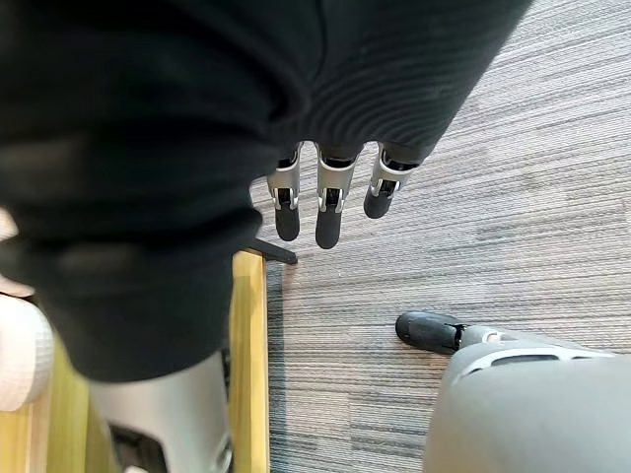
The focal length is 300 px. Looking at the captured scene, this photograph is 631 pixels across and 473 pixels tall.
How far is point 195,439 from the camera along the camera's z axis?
0.206 feet

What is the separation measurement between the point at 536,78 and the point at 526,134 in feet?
0.344

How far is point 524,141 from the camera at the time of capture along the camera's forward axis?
51.3 cm

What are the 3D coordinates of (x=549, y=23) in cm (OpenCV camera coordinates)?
(43.3, -40.4, 52.1)

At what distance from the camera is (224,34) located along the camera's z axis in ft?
0.125

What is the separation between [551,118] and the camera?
50.0 centimetres

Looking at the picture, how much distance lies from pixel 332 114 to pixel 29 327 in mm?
300

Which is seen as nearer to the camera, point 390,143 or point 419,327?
point 390,143

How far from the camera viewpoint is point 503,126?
530mm

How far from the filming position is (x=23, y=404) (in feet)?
0.720

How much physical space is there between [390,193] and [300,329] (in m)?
0.543

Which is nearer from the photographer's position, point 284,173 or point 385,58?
point 385,58

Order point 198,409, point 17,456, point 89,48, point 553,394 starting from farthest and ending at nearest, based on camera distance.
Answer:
point 17,456 > point 553,394 > point 198,409 > point 89,48

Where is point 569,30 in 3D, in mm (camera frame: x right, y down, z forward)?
(457, -382, 505)

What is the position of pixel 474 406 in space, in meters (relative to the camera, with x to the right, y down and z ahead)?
(0.074, 0.070, 0.132)

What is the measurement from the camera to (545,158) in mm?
496

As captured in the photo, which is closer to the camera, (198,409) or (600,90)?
(198,409)

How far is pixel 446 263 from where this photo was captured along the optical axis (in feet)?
1.756

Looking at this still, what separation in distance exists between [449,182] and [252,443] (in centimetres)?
59.4

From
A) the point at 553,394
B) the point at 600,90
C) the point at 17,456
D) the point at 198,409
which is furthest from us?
the point at 600,90

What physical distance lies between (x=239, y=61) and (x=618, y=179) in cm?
64.0

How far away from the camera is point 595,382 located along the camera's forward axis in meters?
0.114

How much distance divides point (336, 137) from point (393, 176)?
0.054 meters
